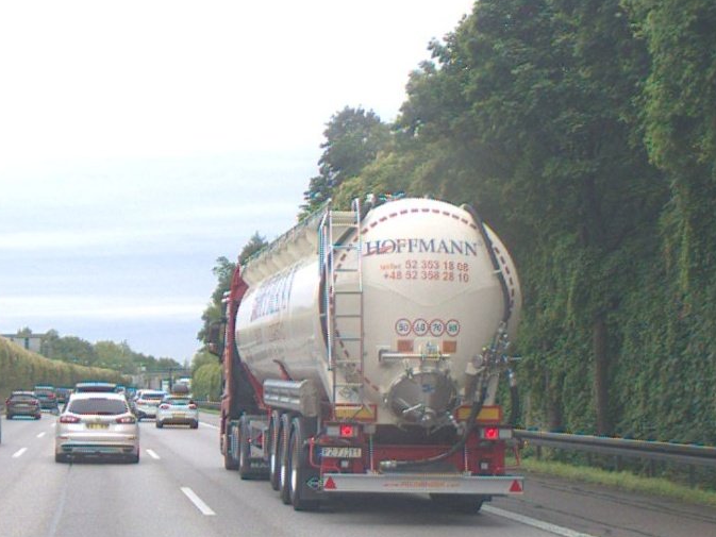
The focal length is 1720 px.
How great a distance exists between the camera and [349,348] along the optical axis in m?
19.3

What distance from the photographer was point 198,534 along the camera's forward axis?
725 inches

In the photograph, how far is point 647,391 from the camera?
36555 mm

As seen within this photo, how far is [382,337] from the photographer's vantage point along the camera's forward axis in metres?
19.6

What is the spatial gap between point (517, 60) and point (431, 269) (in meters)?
17.9

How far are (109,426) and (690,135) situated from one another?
13.6m

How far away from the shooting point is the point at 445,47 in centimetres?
4159

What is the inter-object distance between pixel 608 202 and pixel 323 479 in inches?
797

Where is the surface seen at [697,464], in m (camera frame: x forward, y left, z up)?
(29.52, -5.63, -3.13)

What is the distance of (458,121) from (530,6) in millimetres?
4179

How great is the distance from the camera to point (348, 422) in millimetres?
19795

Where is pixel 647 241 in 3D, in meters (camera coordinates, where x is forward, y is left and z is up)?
(36.68, -5.92, 0.50)

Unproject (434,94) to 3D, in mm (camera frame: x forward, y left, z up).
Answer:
(42127, -1777, 3962)

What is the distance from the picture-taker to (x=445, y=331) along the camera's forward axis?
768 inches

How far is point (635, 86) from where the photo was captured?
1225 inches

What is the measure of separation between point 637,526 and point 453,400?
107 inches

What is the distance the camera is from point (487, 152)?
42.9 m

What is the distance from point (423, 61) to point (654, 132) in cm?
1569
